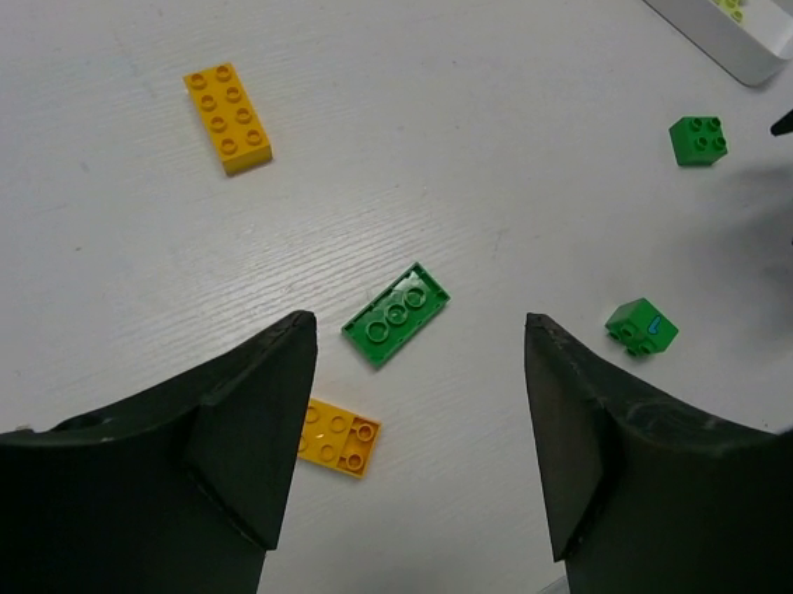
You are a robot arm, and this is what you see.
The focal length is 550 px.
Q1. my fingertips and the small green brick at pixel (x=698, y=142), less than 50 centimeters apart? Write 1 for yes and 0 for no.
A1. 1

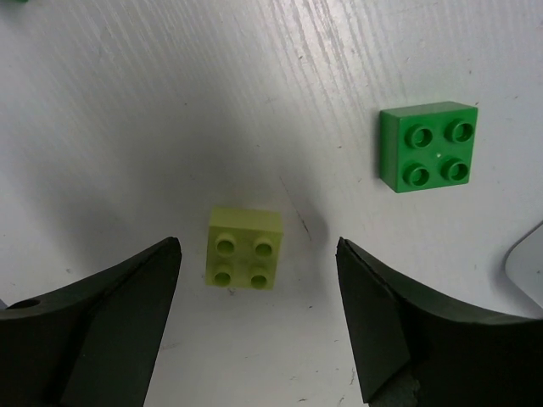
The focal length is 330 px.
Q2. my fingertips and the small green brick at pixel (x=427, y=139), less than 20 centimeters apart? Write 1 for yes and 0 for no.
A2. 1

